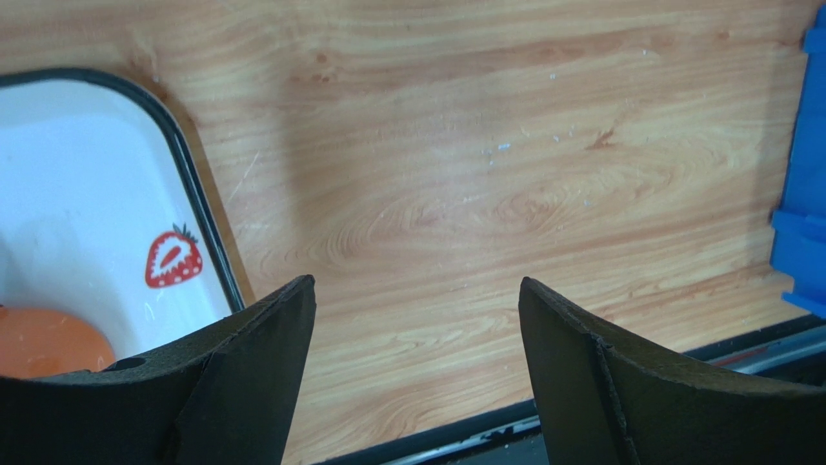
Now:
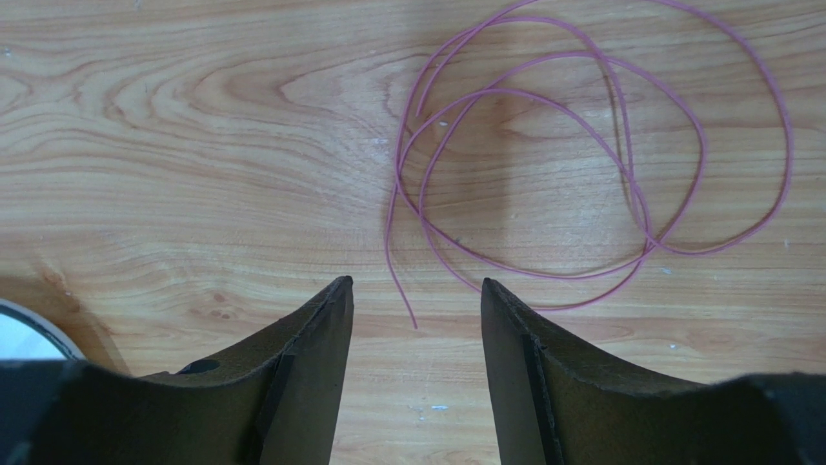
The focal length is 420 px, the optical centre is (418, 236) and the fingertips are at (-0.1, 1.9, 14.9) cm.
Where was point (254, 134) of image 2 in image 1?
out of view
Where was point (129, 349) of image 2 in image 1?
[215, 144]
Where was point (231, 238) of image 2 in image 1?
out of view
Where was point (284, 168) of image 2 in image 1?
out of view
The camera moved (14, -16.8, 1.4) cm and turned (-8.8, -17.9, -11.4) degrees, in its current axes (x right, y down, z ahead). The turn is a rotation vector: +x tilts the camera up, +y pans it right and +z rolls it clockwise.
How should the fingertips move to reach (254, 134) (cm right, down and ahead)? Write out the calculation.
Match in image 1: out of view, so can't triangulate
Depth by eye ≈ 16.5 cm
Right of the camera = (x − centre x) × depth ÷ focal length = (254 − 418) × 16.5 ÷ 420 = -6.4 cm
Down from the camera = (y − centre y) × depth ÷ focal length = (134 − 236) × 16.5 ÷ 420 = -4.0 cm
Offset = (right, down, depth) − fingertips = (-6.4, -4.0, 16.5) − (-0.1, 1.9, 14.9) = (-6.3, -5.9, 1.6) cm
Would the fingertips close on that exact spot? no
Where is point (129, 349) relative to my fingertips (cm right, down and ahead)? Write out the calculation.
Match in image 1: (215, 144)
Lens distortion: small
Corrected for the turn = (215, 144) rotated by (8.8, 17.9, 11.4) degrees = (380, 60)
Shift in y = 60 − 349 = -289 px
Pixels from centre = 60 − 236 = -176 px
Depth = (focal length × move down − pixels from centre × move ahead) ÷ shift = (420 × (-16.8) − (-176) × 1.4) ÷ (-289) = (-7056 − (-246.4)) ÷ (-289) = -6809.6 ÷ (-289) = 23.6 cm
Right of the camera ≈ -16.5 cm
Down from the camera ≈ 6.4 cm
Offset = (right, down, depth) − fingertips = (-16.5, 6.4, 23.6) − (-0.1, 1.9, 14.9) = (-16.4, 4.5, 8.7) cm
Would the fingertips close on that exact spot? no
